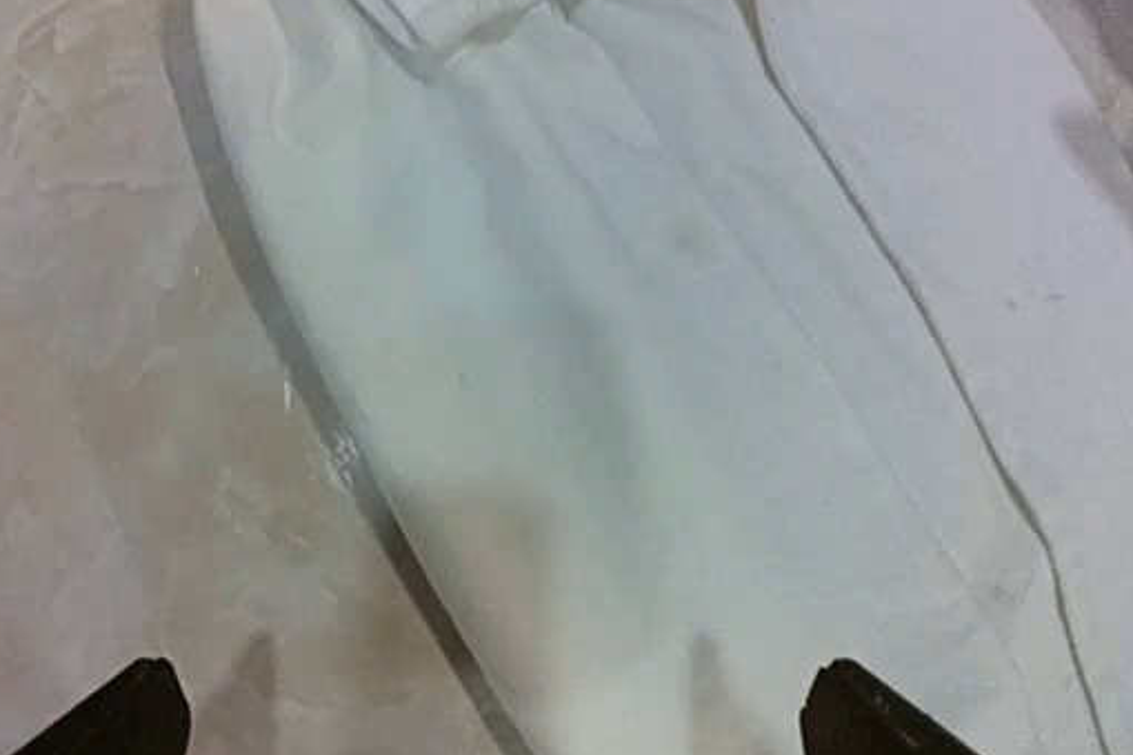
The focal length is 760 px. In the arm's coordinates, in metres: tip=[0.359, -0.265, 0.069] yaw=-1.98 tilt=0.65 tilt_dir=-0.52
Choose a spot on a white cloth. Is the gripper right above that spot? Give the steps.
White cloth: at (736, 325)
Where the gripper would land: (469, 628)
Offset right in the image ≈ 0.063 m
Offset up in the image ≈ 0.069 m
Image right, in the arm's axes = (cos(yaw), sin(yaw)) = (cos(-1.98), sin(-1.98)) = (-0.398, -0.917)
Image up, in the arm's axes = (-sin(yaw), cos(yaw)) = (0.917, -0.398)
Move = offset right * image right + offset up * image up = 0.063 * (-0.398, -0.917) + 0.069 * (0.917, -0.398) = (0.038, -0.085) m
New position = tip + move = (0.359, -0.265) + (0.038, -0.085) = (0.397, -0.350) m
Distance to move = sqrt(0.038^2 + (-0.085)^2) = 0.093 m
Lined up (within 0.02 m)? 0.093 >= 0.02, so no
